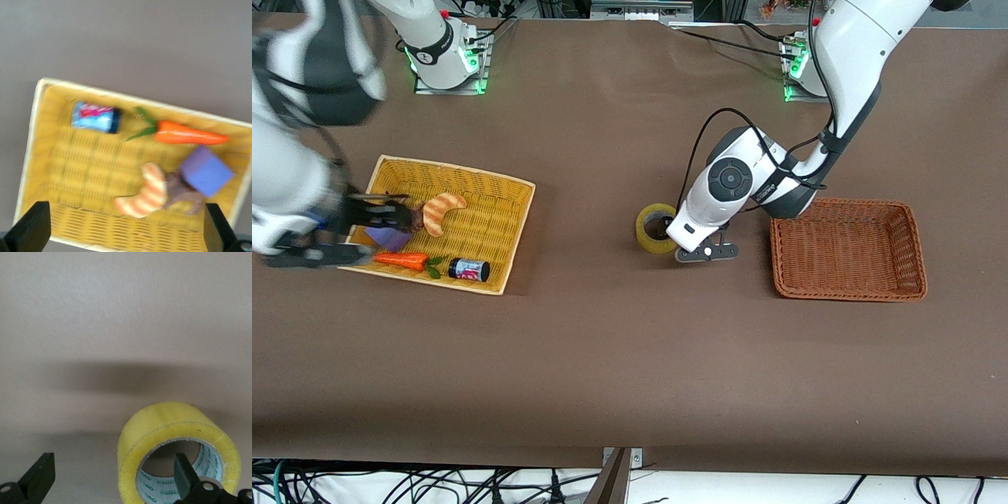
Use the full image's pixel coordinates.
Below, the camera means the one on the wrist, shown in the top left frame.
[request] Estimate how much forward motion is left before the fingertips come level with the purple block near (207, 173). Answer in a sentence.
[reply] The gripper's remaining advance to be level with the purple block near (207, 173) is 28.3 cm.
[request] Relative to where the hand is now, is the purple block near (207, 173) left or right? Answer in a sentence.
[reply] The side of the gripper that the purple block near (207, 173) is on is the right.
